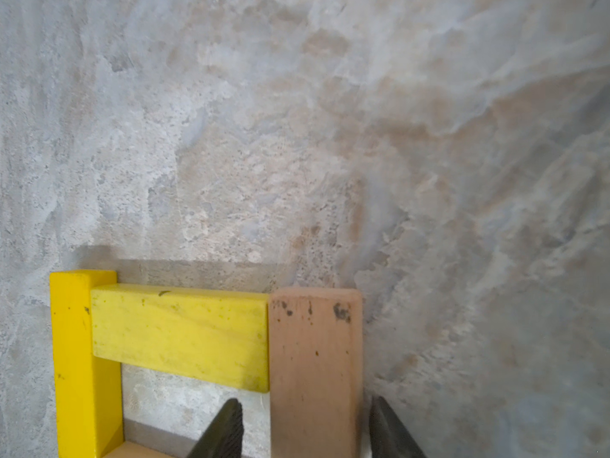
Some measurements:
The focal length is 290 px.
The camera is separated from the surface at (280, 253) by 10.7 centimeters.
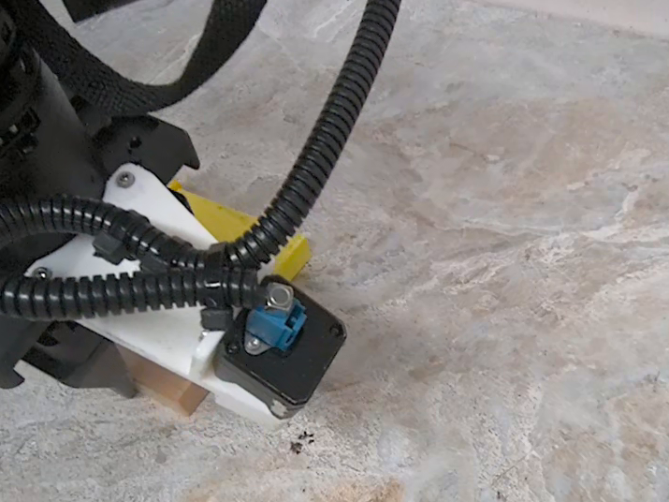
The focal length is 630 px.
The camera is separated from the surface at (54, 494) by 27.6 centimeters.
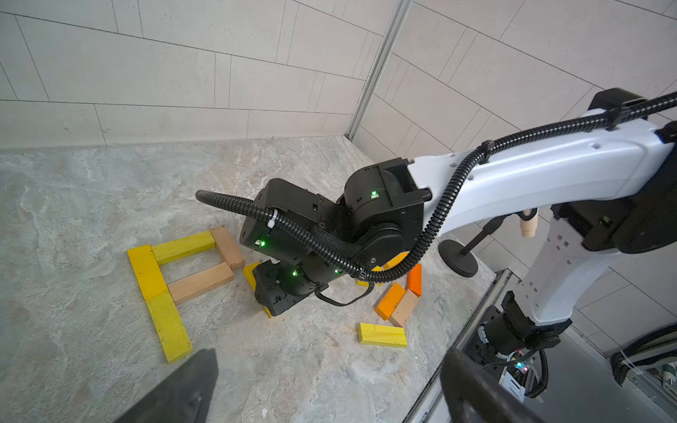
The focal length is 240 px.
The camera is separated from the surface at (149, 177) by 45.6 centimeters.
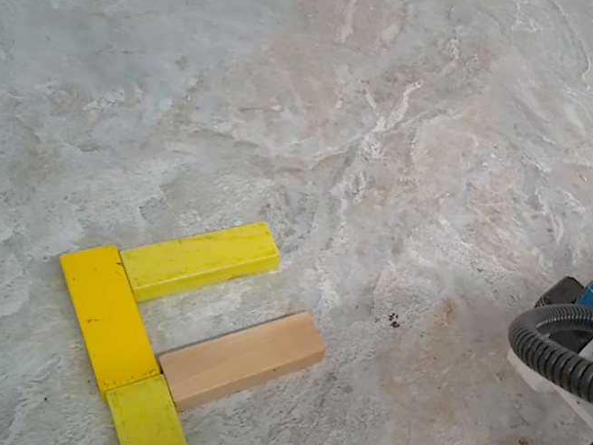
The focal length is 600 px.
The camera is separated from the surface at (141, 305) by 40.0 centimeters.
